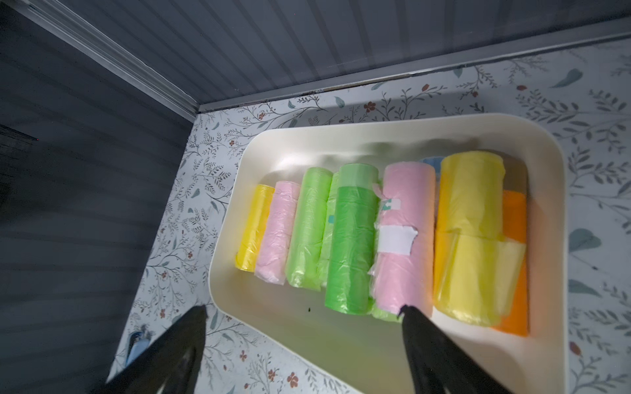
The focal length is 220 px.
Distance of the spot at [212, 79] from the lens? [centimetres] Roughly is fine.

53 cm

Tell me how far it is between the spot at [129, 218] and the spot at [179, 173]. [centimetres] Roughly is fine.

16 cm

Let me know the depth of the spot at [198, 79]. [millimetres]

542 mm

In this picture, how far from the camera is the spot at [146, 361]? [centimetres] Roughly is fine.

7 cm

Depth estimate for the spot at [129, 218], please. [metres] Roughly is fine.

0.57 m

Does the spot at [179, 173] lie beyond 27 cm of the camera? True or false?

true

